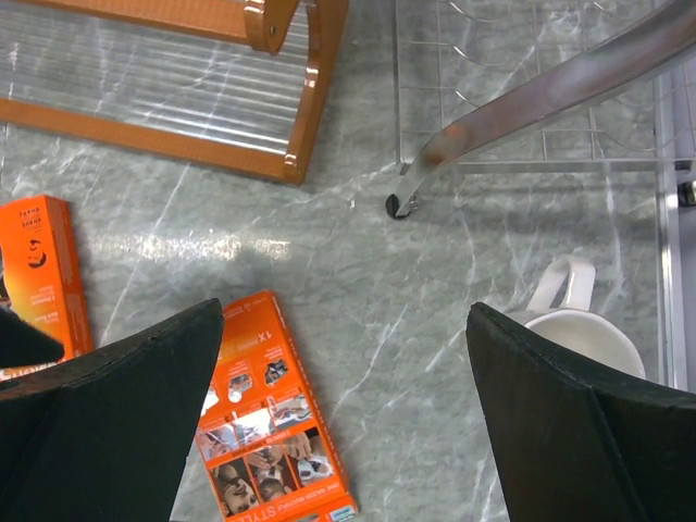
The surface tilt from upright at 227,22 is 83 deg.
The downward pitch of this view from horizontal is 83 deg.
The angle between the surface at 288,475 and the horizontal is 0 deg.
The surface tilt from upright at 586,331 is 32 deg.
